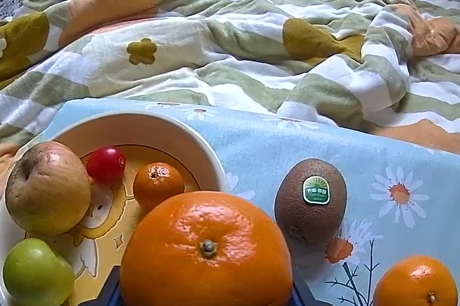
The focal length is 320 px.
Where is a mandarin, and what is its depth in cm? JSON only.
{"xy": [416, 301], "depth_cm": 14.4}
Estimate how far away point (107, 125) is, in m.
0.27
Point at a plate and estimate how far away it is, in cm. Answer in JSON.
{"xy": [198, 147], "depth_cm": 23.5}
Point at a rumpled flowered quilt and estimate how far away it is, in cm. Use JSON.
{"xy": [228, 39], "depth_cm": 60.1}
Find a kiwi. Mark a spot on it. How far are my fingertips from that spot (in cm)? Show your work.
Where the fingertips would meet: pixel (206, 281), depth ≈ 12.9 cm
Kiwi: pixel (311, 209), depth ≈ 19.6 cm
Forward = object depth − fingertip depth = 19.6 − 12.9 = 6.7 cm
Right of the fingertips ≈ 6.8 cm
Down from the fingertips ≈ -2.7 cm
Total distance = √(forward² + right² + down²) = √(6.7² + 6.8² + (-2.7)²) = 9.9 cm
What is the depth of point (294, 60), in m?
0.58
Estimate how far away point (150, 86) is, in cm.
61.4
